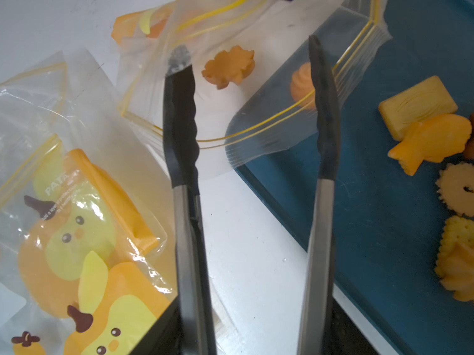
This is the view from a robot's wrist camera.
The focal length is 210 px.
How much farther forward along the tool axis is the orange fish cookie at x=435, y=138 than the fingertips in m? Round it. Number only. 0.11
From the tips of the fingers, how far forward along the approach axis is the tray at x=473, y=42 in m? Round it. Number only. 0.17
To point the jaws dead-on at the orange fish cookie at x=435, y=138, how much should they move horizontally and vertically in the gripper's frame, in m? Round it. right 0.15 and up 0.04
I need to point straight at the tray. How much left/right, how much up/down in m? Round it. right 0.20 and up 0.11
